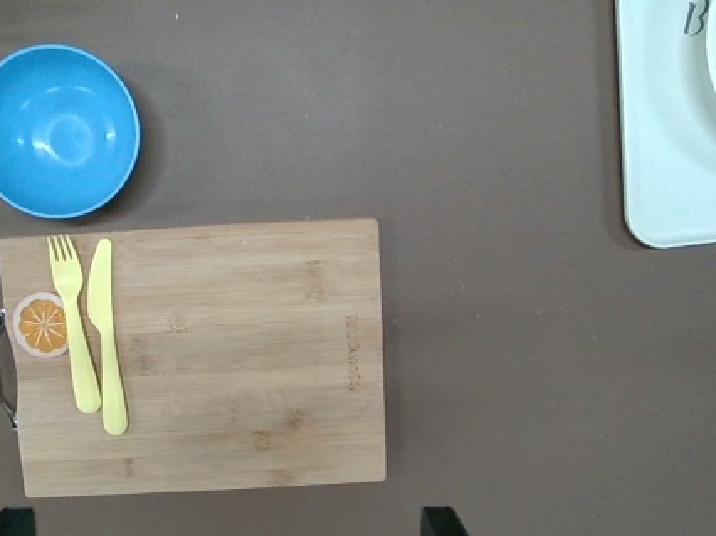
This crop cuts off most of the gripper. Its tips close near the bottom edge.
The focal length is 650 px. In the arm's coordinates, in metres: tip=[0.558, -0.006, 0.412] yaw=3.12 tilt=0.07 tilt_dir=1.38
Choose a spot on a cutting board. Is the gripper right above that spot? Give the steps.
Cutting board: at (249, 323)
Going straight down, the gripper lands at: (264, 275)
Gap right in the picture ≈ -0.014 m
Gap up in the picture ≈ -0.041 m
Picture right, in the arm's axes = (cos(yaw), sin(yaw)) = (cos(3.12), sin(3.12)) = (-1.000, 0.022)
Picture up, in the arm's axes = (-sin(yaw), cos(yaw)) = (-0.022, -1.000)
Move = gap right × picture right + gap up × picture up = -0.014 × (-1.000, 0.022) + (-0.041) × (-0.022, -1.000) = (0.015, 0.041) m
New position = tip + move = (0.558, -0.006) + (0.015, 0.041) = (0.573, 0.035) m
Distance to move = √(0.015² + 0.041²) = 0.044 m
Lined up (within 0.02 m)? 0.044 ≥ 0.02, so no
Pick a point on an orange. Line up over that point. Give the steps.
Orange: at (39, 328)
Going straight down, the gripper lands at: (264, 275)
Gap right in the picture ≈ -0.197 m
Gap up in the picture ≈ -0.041 m
Picture right, in the arm's axes = (cos(yaw), sin(yaw)) = (cos(3.12), sin(3.12)) = (-1.000, 0.022)
Picture up, in the arm's axes = (-sin(yaw), cos(yaw)) = (-0.022, -1.000)
Move = gap right × picture right + gap up × picture up = -0.197 × (-1.000, 0.022) + (-0.041) × (-0.022, -1.000) = (0.198, 0.037) m
New position = tip + move = (0.558, -0.006) + (0.198, 0.037) = (0.756, 0.031) m
Distance to move = √(0.198² + 0.037²) = 0.201 m
Lined up before the move (within 0.02 m)? 0.201 ≥ 0.02, so no
